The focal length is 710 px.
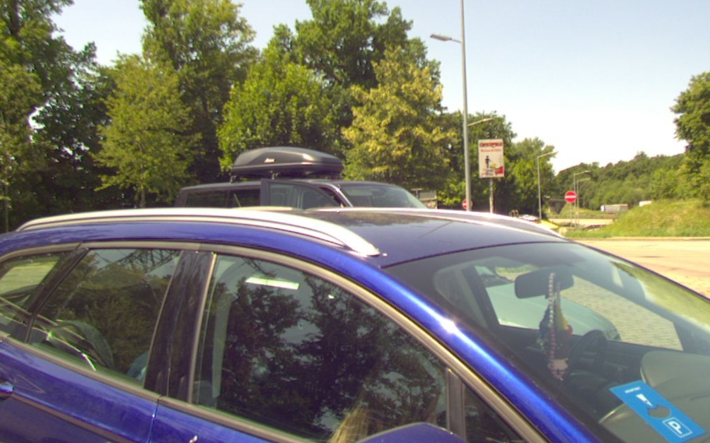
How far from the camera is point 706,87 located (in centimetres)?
4625

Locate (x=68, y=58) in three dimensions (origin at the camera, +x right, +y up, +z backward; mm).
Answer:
(-17511, 9692, -42973)

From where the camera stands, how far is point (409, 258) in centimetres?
259

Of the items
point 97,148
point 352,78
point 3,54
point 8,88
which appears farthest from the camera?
point 352,78

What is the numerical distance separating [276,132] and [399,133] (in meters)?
11.9

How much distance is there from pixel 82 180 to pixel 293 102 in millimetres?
12913

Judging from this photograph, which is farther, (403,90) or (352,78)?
(352,78)

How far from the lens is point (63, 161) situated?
133 ft

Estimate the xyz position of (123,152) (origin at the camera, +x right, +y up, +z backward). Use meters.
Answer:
(-10.91, 3.18, -33.29)

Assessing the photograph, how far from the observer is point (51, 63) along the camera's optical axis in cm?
3694

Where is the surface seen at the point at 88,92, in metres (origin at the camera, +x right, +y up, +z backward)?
(-14.94, 7.06, -39.41)

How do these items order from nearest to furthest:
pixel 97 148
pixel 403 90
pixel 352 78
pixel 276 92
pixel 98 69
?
1. pixel 403 90
2. pixel 276 92
3. pixel 97 148
4. pixel 98 69
5. pixel 352 78

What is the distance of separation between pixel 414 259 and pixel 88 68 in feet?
147

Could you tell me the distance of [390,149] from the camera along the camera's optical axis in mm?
23624

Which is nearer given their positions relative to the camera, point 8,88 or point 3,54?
point 8,88

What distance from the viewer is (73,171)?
139 feet

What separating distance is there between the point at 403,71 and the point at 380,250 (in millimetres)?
22839

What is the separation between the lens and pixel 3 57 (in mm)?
31229

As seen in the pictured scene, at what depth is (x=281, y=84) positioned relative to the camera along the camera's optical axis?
37166mm

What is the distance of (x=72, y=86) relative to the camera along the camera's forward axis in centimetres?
4063

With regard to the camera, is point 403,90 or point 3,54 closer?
point 403,90

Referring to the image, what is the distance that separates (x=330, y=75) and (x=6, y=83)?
4903 cm

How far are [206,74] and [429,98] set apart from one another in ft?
97.8
